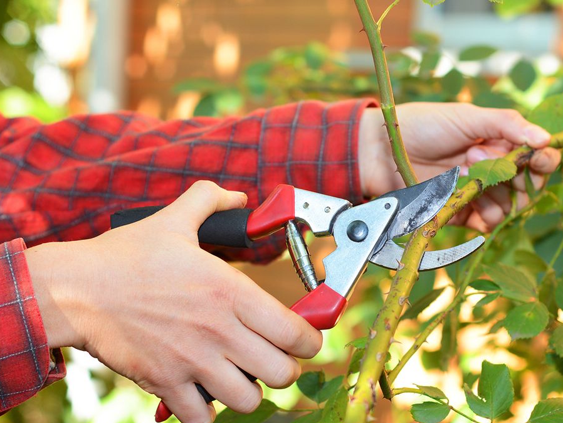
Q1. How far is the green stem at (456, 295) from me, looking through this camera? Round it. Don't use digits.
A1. Fifty-one centimetres

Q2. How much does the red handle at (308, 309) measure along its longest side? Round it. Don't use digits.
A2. Eleven centimetres

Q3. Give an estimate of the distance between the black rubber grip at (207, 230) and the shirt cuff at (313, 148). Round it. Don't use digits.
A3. Eighteen centimetres

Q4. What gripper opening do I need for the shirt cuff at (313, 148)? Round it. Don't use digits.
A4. Six centimetres

